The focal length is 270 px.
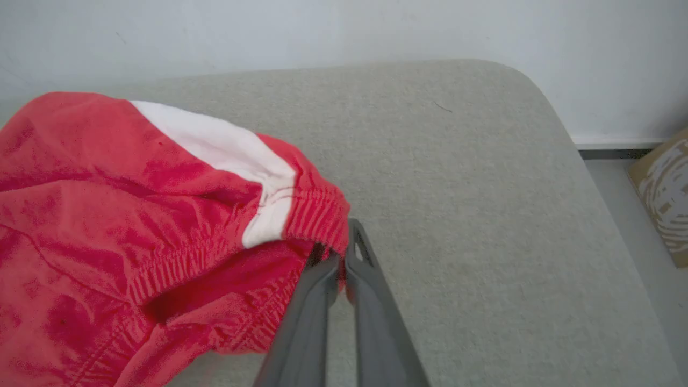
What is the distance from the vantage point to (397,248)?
20.0 centimetres

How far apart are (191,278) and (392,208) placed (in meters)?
0.149

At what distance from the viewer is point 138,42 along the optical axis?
1.286 feet

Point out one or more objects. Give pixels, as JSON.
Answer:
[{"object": "broad white stripe band", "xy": [215, 145]}]

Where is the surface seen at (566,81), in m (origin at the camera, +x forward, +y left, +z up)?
(0.445, -0.391, 0.194)

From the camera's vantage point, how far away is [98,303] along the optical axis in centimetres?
16.1

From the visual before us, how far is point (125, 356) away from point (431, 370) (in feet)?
0.603

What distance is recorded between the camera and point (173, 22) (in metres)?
0.367

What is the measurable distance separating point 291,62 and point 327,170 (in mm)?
272

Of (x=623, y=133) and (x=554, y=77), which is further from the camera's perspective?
(x=623, y=133)

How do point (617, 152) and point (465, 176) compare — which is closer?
point (465, 176)

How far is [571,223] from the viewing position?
0.712 ft

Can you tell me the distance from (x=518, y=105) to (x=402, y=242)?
23.2 cm

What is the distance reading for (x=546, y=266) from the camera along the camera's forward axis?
0.195 meters

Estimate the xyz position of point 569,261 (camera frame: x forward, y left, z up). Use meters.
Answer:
(0.198, -0.176, -0.053)

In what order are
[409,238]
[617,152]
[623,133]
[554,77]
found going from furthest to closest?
[617,152]
[623,133]
[554,77]
[409,238]

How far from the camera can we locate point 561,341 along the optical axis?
0.168 metres

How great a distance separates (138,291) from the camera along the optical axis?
0.494 ft
